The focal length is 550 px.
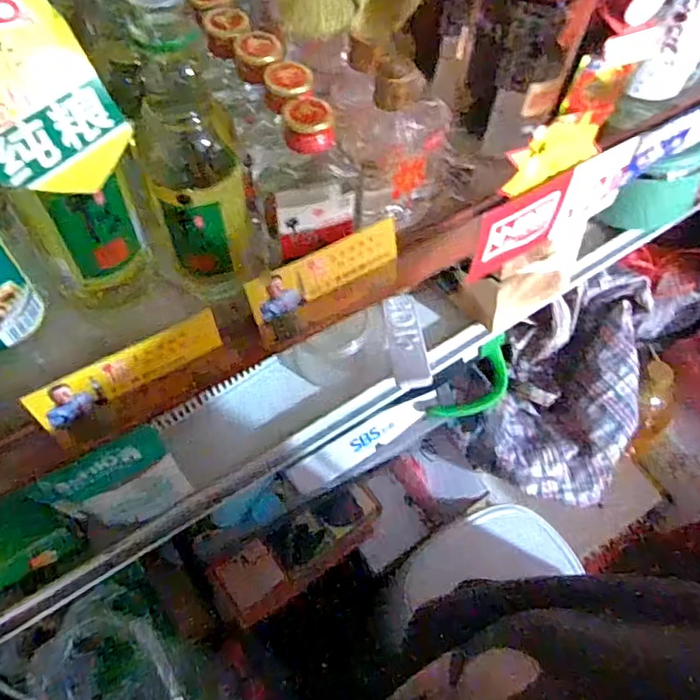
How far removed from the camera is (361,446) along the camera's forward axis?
76.1 centimetres

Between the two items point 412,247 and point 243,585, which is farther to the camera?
point 243,585

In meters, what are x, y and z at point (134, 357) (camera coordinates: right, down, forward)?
(-0.123, 0.004, 0.311)

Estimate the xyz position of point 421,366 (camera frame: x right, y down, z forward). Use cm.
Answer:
(7.6, 1.8, 59.9)

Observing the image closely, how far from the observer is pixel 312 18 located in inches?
11.34

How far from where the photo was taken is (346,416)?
618mm

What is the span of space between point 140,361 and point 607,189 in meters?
0.425

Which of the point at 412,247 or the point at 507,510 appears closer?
the point at 412,247

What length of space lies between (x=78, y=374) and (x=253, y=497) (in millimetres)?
588

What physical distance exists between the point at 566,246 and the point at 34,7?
20.72 inches

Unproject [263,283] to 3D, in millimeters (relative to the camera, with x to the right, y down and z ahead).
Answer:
(-54, -41, 340)

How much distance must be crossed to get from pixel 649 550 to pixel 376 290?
908 mm

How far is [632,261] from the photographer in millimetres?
933

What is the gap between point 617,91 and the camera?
44.7 cm

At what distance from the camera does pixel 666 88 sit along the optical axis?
18.62 inches

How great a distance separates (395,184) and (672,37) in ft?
0.830

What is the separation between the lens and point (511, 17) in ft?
1.124

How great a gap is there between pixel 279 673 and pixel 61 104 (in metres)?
0.793

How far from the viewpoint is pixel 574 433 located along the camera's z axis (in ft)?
2.897

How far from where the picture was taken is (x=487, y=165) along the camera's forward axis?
40.8 cm

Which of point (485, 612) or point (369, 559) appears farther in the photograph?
point (369, 559)

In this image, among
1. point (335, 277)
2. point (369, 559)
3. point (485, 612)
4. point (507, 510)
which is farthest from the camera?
point (369, 559)

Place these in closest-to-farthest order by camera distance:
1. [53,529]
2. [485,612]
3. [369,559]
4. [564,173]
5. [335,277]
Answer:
1. [335,277]
2. [564,173]
3. [53,529]
4. [485,612]
5. [369,559]
